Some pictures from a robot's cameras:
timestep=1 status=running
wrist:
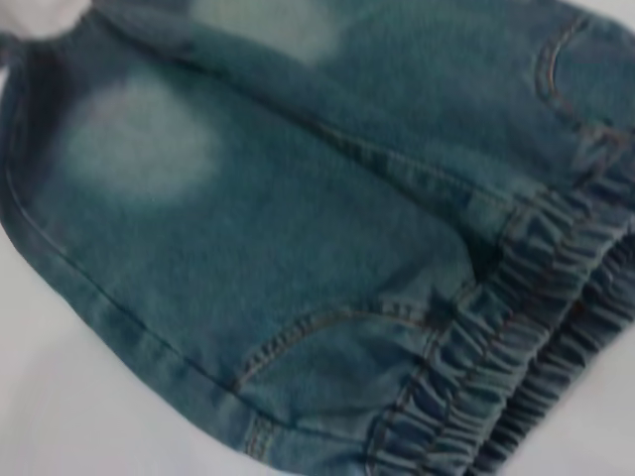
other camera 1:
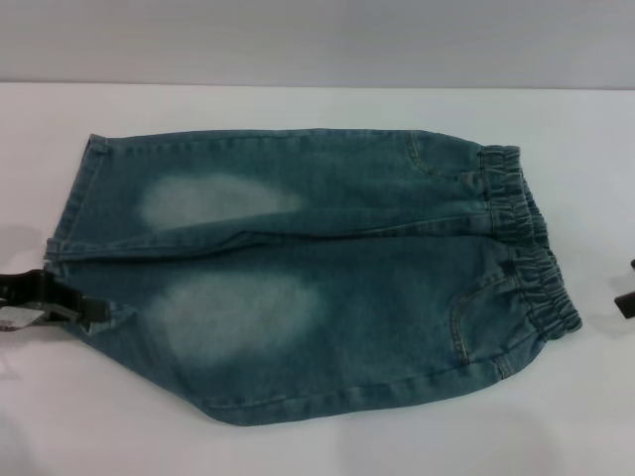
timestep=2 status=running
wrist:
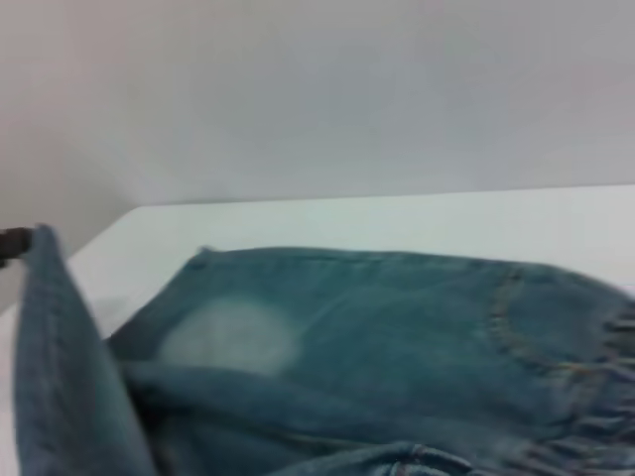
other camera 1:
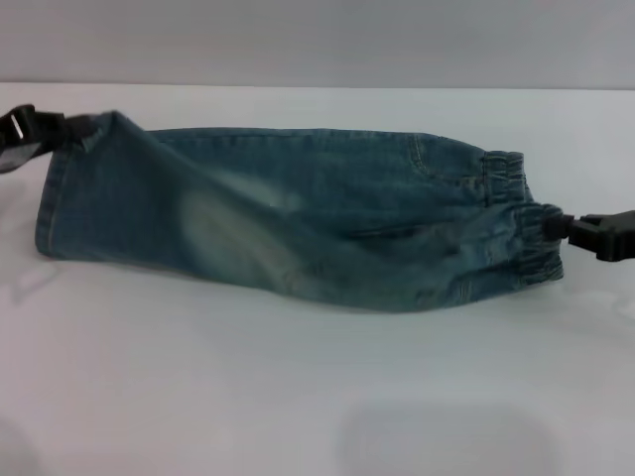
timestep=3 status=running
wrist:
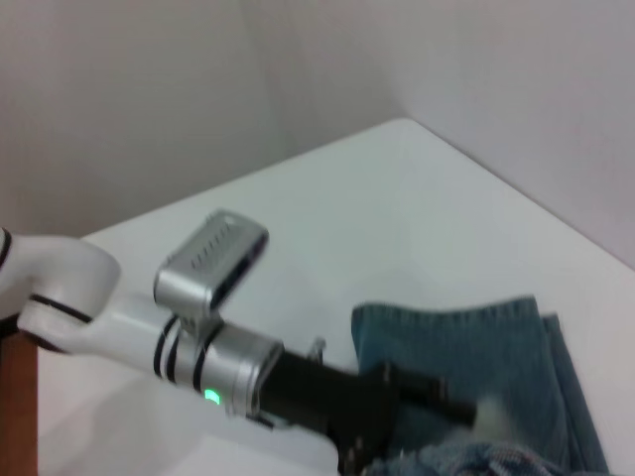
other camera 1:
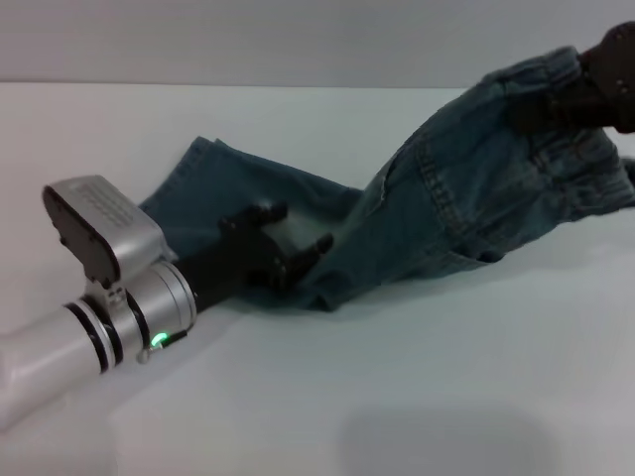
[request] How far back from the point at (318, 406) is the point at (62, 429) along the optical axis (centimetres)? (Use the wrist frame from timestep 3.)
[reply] around 16.9 cm
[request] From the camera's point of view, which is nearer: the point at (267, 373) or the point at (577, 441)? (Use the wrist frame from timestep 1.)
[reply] the point at (577, 441)
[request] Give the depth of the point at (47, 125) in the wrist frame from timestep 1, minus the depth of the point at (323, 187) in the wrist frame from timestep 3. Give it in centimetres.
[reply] -36.2 cm
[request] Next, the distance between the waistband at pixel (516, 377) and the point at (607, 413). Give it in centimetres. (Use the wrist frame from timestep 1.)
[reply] around 3.8 cm
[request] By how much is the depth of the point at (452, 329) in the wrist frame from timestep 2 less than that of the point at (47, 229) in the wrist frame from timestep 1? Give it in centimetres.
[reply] 5.5 cm
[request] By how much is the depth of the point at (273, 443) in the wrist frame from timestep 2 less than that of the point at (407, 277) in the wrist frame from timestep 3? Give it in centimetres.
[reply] 29.3 cm
